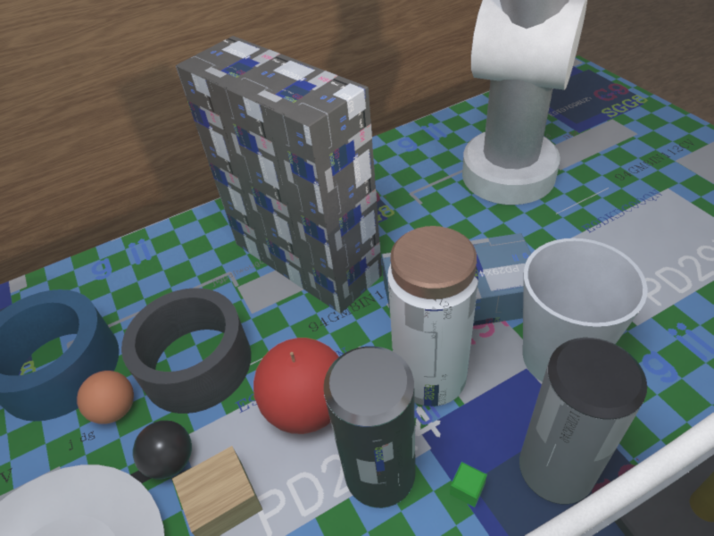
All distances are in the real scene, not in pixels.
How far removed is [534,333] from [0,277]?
0.715m

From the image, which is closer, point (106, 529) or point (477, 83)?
point (106, 529)

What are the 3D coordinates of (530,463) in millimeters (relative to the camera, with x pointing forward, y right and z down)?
(382, 119, 134)

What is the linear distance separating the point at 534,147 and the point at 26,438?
545 mm

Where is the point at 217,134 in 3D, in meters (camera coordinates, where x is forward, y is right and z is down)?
(0.474, -0.119, -0.114)

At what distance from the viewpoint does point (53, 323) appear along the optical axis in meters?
0.522

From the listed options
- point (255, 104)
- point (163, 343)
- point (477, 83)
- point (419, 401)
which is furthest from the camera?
point (477, 83)

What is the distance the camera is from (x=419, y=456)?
42.7 cm

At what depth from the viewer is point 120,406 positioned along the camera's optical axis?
1.473ft

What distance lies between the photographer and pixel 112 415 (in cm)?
44.7

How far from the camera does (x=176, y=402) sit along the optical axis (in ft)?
1.491

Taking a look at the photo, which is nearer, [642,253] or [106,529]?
[106,529]

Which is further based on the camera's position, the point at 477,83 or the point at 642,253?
the point at 477,83

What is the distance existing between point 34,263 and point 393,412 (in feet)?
2.203

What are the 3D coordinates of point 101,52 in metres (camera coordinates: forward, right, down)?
(0.652, -0.300, -0.253)

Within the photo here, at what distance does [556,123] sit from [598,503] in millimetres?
596

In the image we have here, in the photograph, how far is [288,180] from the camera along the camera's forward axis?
43.8 centimetres

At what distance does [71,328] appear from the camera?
0.530m

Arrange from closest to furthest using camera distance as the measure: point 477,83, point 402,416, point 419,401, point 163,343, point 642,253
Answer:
point 402,416 < point 419,401 < point 163,343 < point 642,253 < point 477,83

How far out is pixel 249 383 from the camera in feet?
1.584

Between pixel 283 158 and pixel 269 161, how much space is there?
22 mm

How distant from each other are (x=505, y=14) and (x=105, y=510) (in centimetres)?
51.8

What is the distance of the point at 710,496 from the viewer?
1.144 feet
